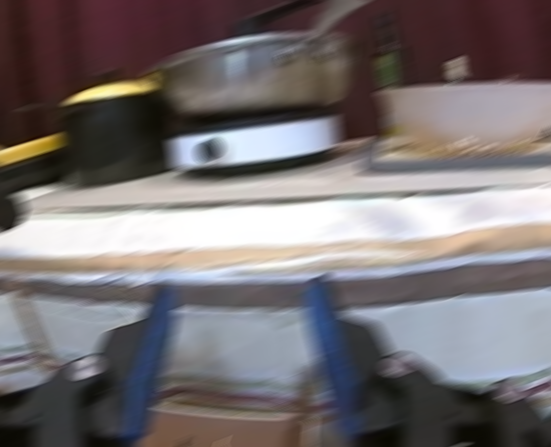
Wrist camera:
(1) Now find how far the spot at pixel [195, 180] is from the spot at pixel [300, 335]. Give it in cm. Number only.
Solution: 25.8
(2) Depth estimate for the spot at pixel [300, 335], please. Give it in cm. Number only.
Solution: 37.2
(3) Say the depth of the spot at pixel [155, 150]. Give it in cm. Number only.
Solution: 64.3
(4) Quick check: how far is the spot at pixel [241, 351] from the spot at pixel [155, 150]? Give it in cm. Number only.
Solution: 39.5
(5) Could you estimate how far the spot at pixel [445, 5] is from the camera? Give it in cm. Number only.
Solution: 69.1
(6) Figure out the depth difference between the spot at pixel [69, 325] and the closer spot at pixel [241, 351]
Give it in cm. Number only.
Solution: 7.7
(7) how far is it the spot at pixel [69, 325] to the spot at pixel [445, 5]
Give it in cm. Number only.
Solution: 91.8
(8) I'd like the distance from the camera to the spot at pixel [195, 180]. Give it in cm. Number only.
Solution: 51.8
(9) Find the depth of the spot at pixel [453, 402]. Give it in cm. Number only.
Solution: 7.0
